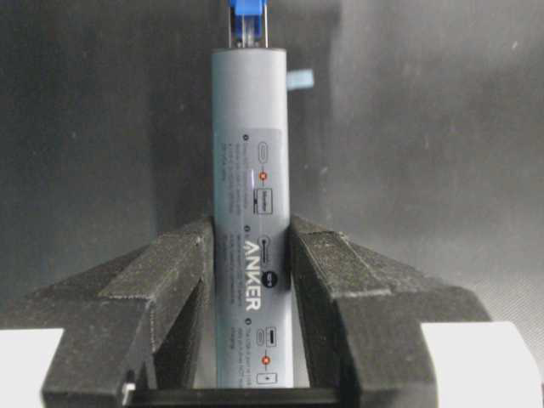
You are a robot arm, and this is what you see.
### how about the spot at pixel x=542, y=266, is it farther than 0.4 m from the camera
No.

